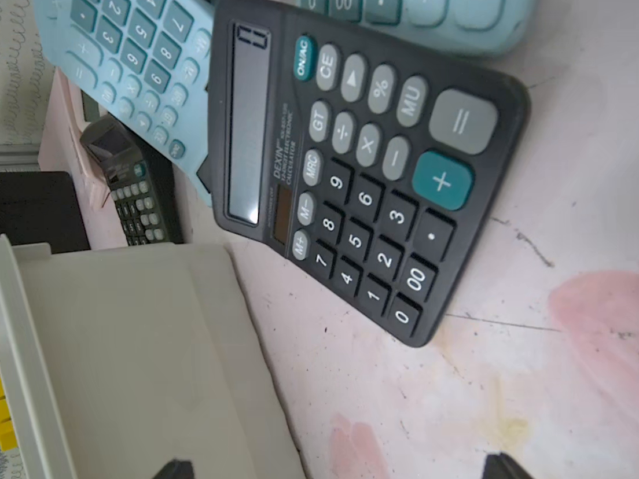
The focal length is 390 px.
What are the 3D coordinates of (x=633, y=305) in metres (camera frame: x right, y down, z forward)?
(0.109, 0.021, 0.129)

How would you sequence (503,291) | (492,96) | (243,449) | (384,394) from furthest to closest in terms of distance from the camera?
(243,449)
(384,394)
(503,291)
(492,96)

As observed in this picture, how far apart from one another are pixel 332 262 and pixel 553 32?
12.8cm

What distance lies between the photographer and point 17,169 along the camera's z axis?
79.4 cm

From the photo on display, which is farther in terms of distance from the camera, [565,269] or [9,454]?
[9,454]

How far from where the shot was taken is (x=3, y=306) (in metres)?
0.206

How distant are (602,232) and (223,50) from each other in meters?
0.178

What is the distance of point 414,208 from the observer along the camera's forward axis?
161mm

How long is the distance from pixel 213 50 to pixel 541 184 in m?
0.158

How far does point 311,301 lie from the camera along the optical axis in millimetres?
255

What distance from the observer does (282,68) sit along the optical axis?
187 mm

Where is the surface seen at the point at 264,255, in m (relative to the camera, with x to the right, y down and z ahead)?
(-0.039, 0.011, 0.285)

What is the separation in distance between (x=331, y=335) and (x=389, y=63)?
153 millimetres

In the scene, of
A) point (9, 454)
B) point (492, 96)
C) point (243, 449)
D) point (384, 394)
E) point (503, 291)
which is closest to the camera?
point (492, 96)

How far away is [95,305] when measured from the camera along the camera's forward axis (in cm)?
24.5

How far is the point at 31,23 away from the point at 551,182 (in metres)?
0.692

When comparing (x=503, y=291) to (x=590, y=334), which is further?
(x=503, y=291)

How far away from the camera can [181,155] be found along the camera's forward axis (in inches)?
11.98

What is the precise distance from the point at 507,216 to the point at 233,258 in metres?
0.219

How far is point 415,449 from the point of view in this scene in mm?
209

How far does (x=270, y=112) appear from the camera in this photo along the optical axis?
0.653 feet

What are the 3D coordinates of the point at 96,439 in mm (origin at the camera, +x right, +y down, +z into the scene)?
(-121, 102, 212)

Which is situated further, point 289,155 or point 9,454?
point 9,454
